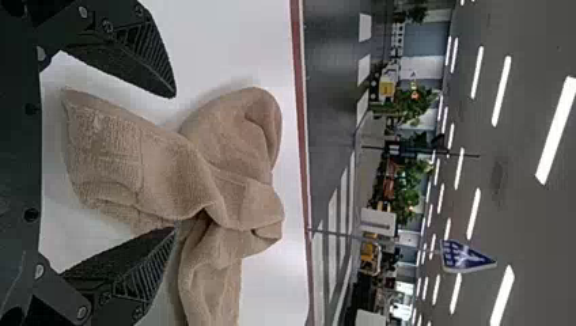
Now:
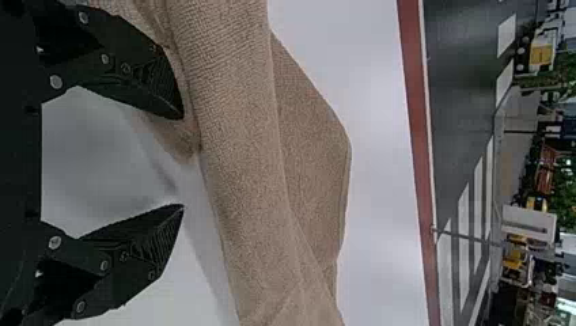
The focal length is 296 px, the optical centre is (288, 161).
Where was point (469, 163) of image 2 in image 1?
[337, 173]
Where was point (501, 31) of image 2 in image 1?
[360, 66]
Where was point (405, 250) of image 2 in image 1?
[292, 219]
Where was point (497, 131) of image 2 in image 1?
[357, 146]
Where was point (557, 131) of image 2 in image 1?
[397, 149]
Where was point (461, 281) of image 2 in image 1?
[330, 276]
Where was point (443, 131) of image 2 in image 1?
[317, 142]
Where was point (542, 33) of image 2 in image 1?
[387, 72]
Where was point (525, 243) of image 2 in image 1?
[375, 239]
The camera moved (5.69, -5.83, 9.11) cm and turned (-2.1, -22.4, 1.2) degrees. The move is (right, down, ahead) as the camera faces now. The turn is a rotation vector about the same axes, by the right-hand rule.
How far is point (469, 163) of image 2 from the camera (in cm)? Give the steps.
Match in image 1: (337, 173)
Lens distortion: small
Without the rotation = (337, 173) rotated by (2.1, 22.4, -1.2) degrees = (472, 160)
Disparity in x = 472 - 469 = 3 px, too small to triangulate
Depth ≈ 445.8 cm
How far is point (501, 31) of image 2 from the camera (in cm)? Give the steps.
Match in image 1: (360, 66)
Lens distortion: small
Without the rotation = (360, 66) rotated by (2.1, 22.4, -1.2) degrees = (503, 30)
Disparity in x = 503 - 501 = 2 px, too small to triangulate
Depth ≈ 541.0 cm
